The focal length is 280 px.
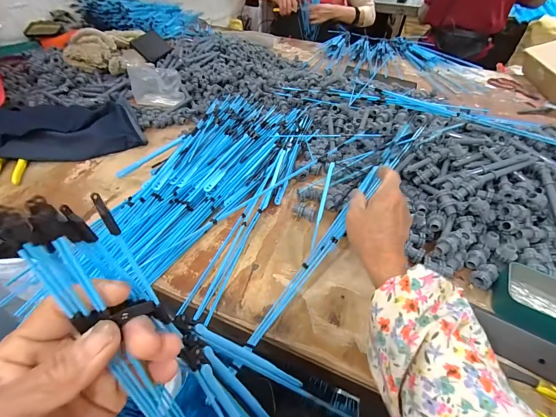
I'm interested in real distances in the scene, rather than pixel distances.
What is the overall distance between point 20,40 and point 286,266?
1.33 metres

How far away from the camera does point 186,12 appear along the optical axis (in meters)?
1.49

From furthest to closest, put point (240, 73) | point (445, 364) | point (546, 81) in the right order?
point (546, 81), point (240, 73), point (445, 364)

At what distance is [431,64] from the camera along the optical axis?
39.39 inches

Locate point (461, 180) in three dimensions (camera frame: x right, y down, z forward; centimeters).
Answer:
(28.6, -4.4, 42.9)

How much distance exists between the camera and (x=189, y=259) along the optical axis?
0.38m

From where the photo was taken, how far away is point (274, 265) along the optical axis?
14.92 inches

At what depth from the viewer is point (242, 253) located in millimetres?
388

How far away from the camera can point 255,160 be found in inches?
19.22

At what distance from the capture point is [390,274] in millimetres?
261

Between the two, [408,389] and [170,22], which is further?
[170,22]

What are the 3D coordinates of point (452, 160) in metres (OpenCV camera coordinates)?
(0.294, -0.081, 0.462)

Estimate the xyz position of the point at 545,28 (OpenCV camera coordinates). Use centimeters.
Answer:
(161.1, -108.4, 165.6)

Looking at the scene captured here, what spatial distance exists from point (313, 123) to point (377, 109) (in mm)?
140

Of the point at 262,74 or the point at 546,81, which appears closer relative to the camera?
the point at 262,74

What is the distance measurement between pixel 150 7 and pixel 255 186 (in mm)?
1384

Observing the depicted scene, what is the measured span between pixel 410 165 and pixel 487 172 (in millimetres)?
109

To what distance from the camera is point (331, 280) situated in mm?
366

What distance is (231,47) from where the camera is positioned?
2.807 ft

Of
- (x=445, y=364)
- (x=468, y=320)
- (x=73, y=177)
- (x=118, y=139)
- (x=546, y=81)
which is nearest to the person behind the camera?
(x=445, y=364)

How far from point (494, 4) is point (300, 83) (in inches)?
61.93

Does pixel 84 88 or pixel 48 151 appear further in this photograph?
pixel 84 88

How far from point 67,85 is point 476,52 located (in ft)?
6.76
